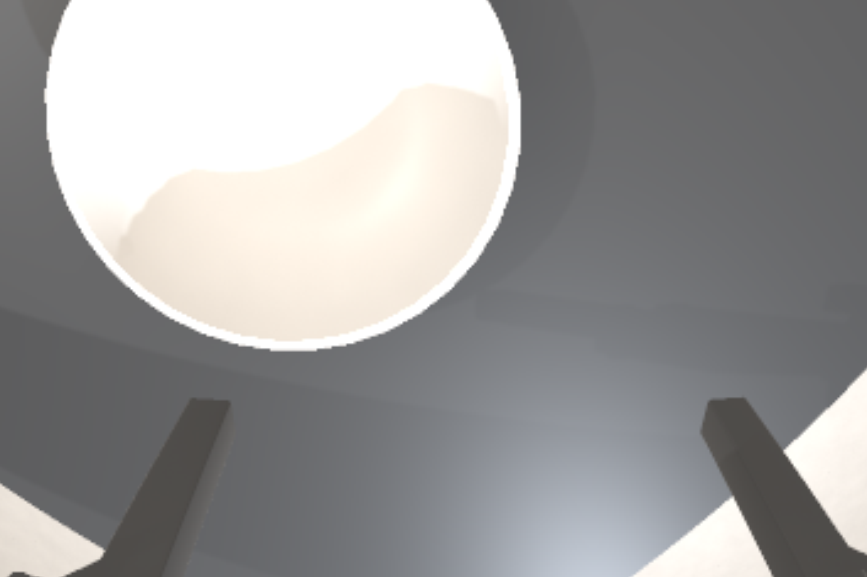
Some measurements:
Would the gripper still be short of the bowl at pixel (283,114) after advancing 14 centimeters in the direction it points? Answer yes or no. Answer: no
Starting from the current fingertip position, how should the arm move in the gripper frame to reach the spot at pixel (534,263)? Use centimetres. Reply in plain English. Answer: To get to the spot at pixel (534,263): 2.2 centimeters to the right, 0.3 centimeters up and 7.5 centimeters forward.
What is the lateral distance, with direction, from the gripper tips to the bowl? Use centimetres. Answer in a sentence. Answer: It's 4.9 centimeters to the left.
